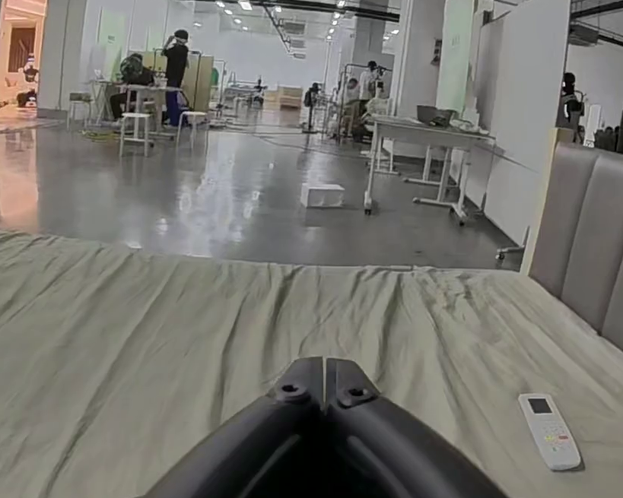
estimated 3D distance, the point at <526, 263> to the point at <45, 186>:
3.4 m
the point at <487, 299> depth from viewpoint:
0.9 m
farther-by the point at <363, 98> vs the point at <526, 263>:
5.6 m
the point at <7, 215> z-depth:
2.4 m
proximity winner the point at <505, 153> vs the point at <326, 252>:
The point at <326, 252>
